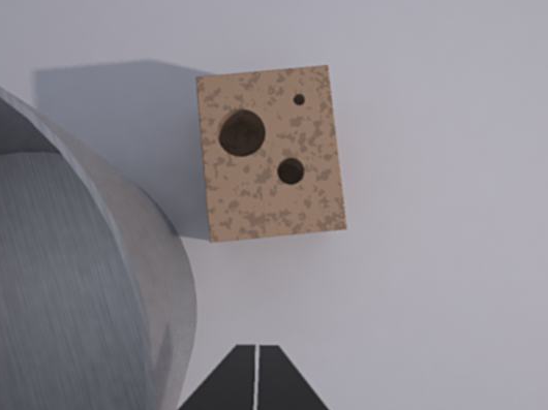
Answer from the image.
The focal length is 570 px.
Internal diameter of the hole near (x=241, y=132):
1.9 cm
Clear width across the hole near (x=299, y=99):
0.5 cm
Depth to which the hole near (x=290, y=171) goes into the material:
2.0 cm
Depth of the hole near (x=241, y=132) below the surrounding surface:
2.8 cm
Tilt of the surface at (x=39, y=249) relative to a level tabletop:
0 degrees
